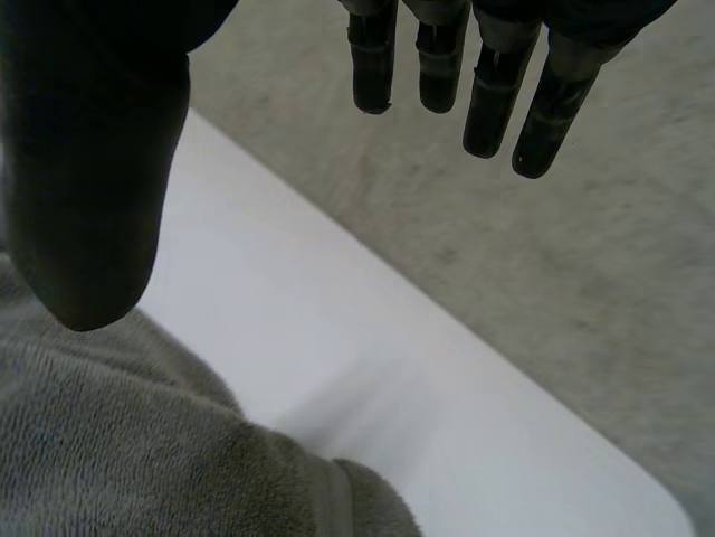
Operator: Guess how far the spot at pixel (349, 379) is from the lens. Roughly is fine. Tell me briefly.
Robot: Around 18 inches.
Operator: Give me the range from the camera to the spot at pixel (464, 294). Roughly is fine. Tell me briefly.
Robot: Looks like 26 inches.
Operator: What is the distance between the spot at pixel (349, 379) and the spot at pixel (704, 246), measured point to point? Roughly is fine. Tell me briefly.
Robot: My estimate is 17 inches.
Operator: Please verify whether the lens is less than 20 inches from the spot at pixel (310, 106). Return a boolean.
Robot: False
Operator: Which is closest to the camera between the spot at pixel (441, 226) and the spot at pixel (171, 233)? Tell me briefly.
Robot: Should be the spot at pixel (171, 233).
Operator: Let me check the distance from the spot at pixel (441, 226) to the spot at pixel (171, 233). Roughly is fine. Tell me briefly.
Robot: approx 15 inches
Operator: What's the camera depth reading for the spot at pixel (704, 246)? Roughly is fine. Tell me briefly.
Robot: Maybe 20 inches.
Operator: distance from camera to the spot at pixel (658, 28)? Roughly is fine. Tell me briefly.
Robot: Looks like 19 inches.
